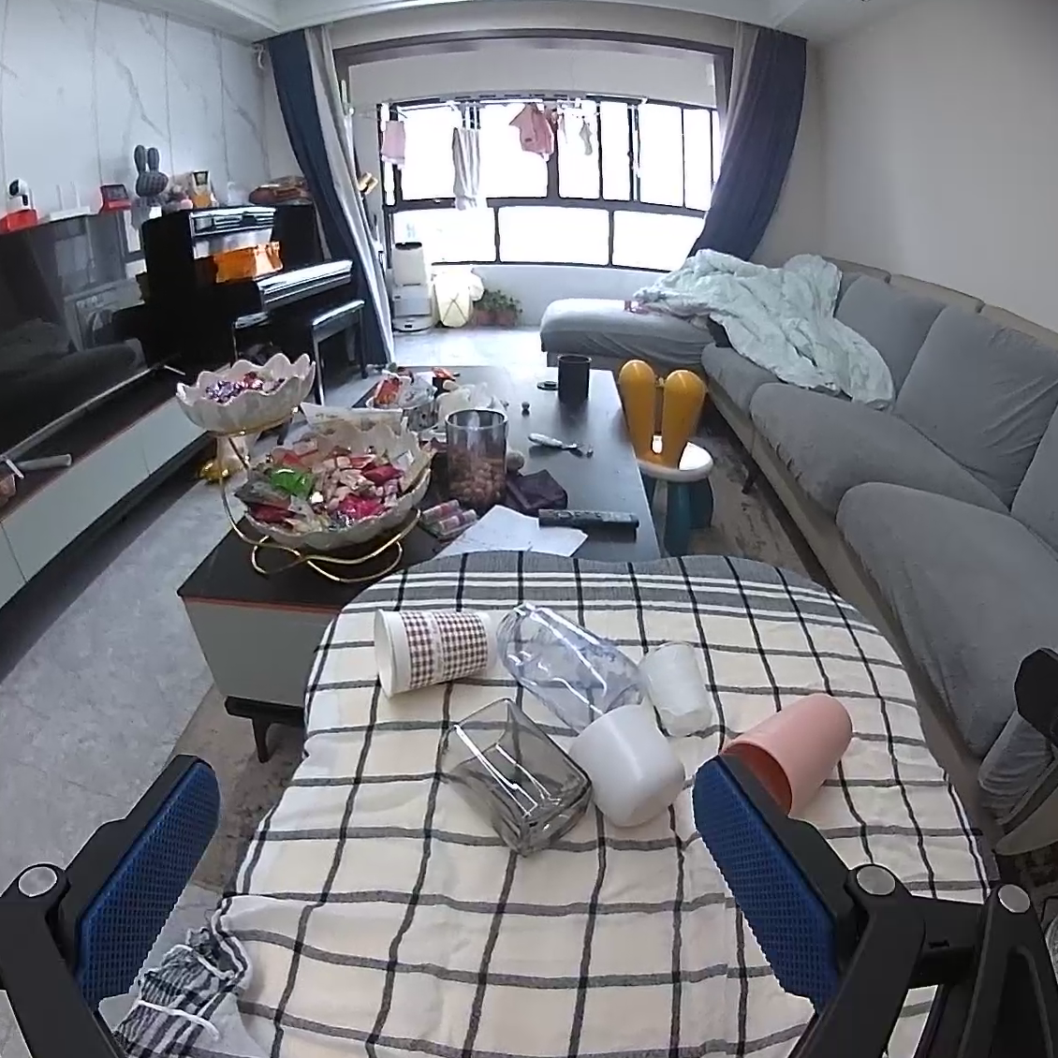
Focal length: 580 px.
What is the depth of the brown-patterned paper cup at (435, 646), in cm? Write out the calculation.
True span ≈ 5.9 cm
Opposite edges: (435, 610), (435, 683)
Apparent span = 683 − 610 = 73 px
Depth = focal length × true span ÷ apparent span = 580 × 5.9 ÷ 73 = 46.9 cm
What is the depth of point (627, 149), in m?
3.296
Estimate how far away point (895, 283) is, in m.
1.675
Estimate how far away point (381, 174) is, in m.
3.481
